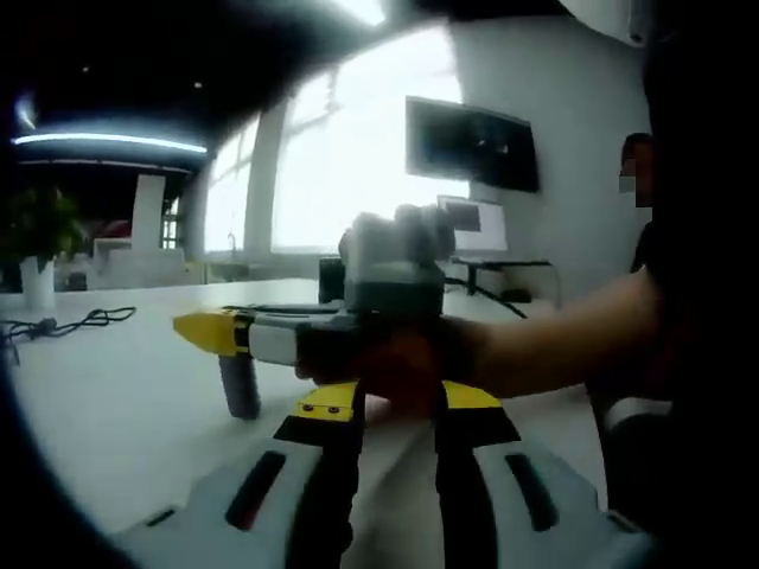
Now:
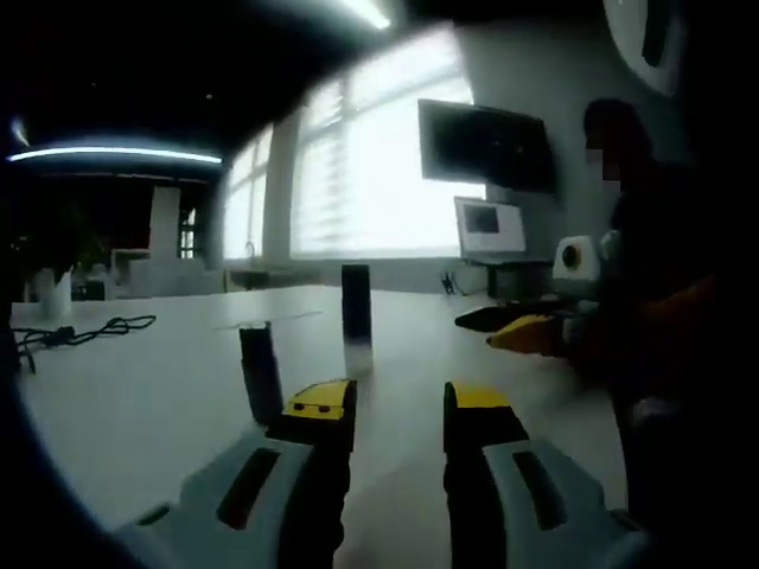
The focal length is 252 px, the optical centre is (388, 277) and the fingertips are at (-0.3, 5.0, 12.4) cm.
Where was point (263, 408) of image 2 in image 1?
[242, 403]
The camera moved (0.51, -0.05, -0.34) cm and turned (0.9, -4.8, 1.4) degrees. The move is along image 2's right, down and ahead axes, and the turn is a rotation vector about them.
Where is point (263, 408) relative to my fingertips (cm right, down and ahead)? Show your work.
Same point in image 1: (242, 403)
Lens distortion: too large to triangulate
Depth by eye ≈ 15.5 cm
Right of the camera ≈ -9.4 cm
Down from the camera ≈ 9.9 cm
From the fingertips = (right, down, depth) - fingertips = (-9.4, 9.9, 15.5) - (-0.3, 5.0, 12.4) = (-9.1, 4.9, 3.1) cm
Between the fingers? no
